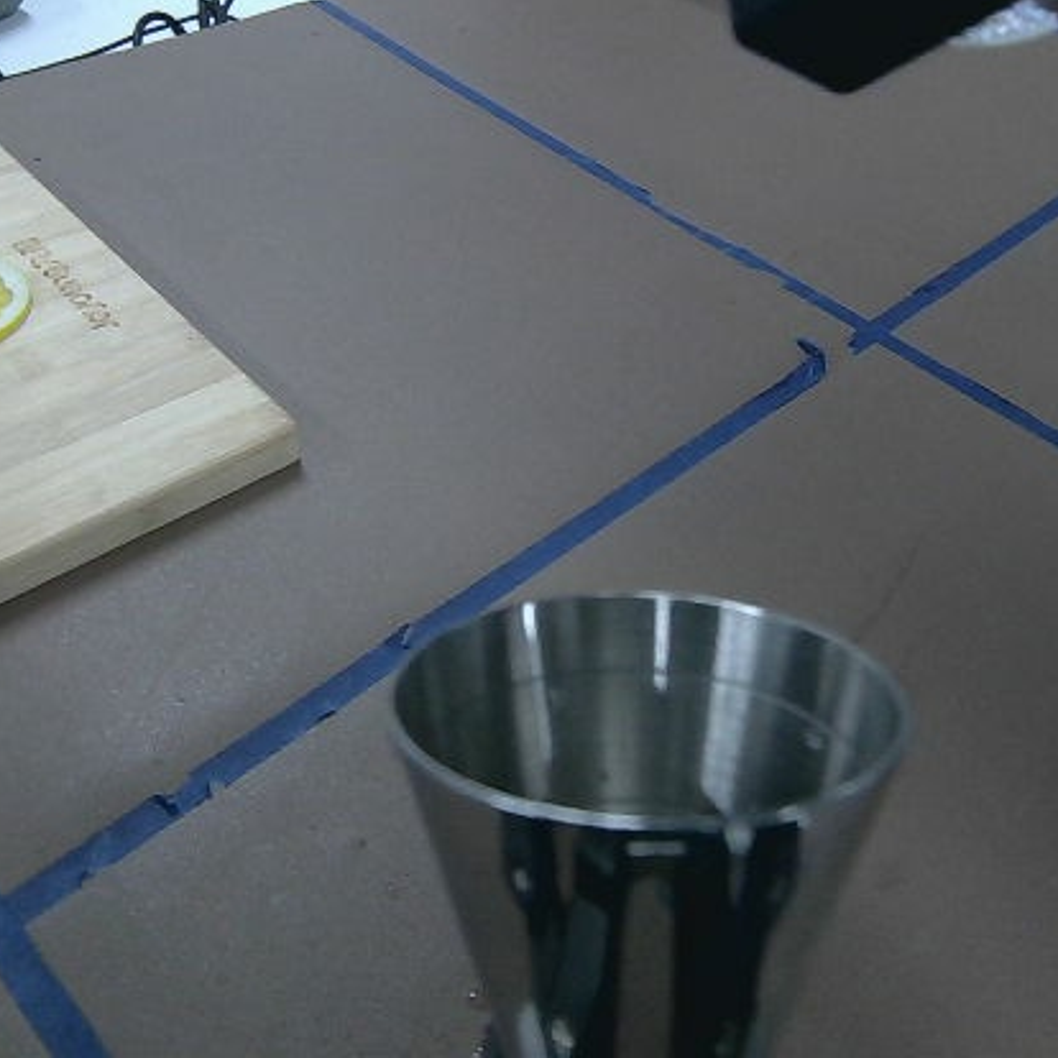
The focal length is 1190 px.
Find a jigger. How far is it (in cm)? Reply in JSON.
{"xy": [647, 775], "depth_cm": 14.0}
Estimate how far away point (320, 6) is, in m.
0.698
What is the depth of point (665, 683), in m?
0.139
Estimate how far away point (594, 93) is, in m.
0.655
